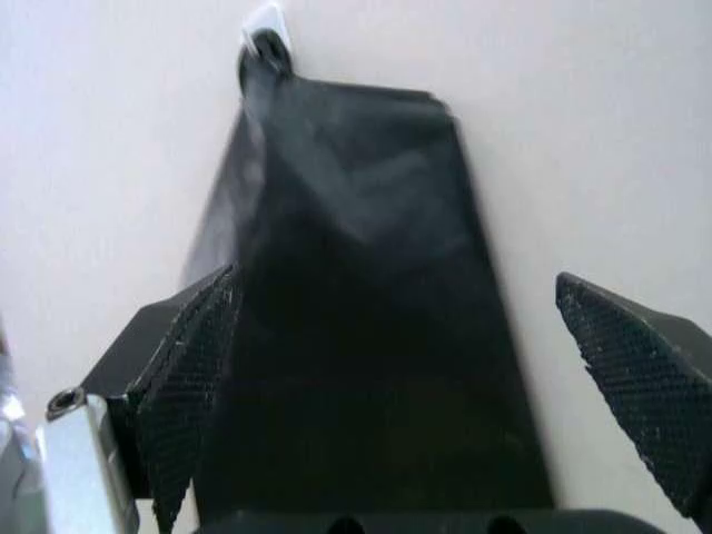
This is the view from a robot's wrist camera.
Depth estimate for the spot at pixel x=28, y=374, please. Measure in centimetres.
56.7
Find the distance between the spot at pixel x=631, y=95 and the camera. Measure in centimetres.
26.7
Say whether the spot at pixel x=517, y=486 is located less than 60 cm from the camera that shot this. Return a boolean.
true
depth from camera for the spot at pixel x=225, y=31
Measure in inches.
15.6
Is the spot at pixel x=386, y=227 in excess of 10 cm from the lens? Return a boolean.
true
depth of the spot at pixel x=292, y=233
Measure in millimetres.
330
